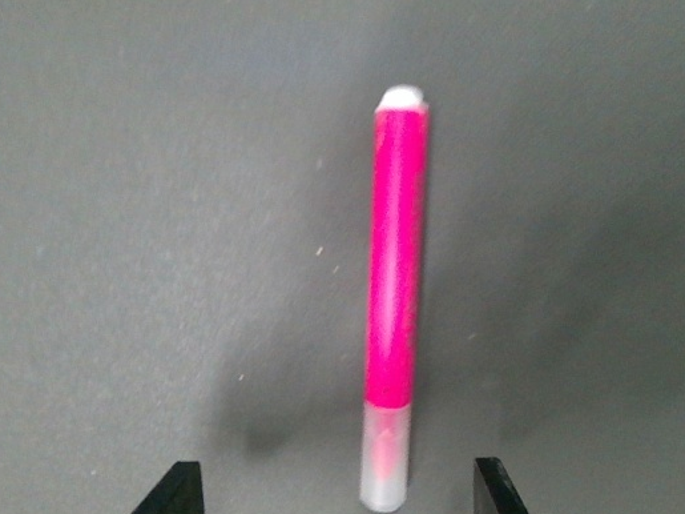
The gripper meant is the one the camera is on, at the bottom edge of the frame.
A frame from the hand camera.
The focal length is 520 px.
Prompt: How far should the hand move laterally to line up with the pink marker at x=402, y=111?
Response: Looks like 1.9 cm right.

